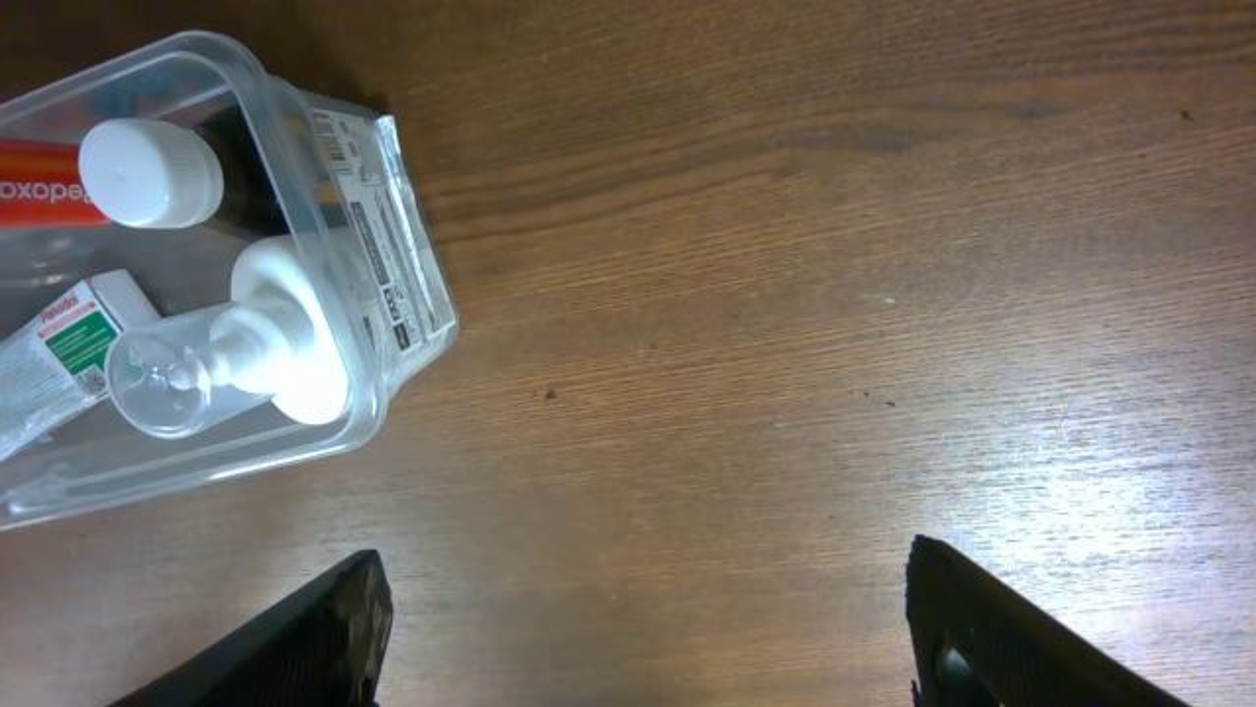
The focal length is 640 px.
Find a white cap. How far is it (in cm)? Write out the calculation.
Location: (150, 169)
Edges: (151, 120), (151, 226)
Span in pixels = 226 − 120 = 106 px
Real span ≈ 2.9 cm
Depth = focal length × real span / span in pixels = 640 × 2.9 / 106 = 17.5 cm
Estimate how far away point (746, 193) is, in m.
0.264
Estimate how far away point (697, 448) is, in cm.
29.7
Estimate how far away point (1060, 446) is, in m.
0.270
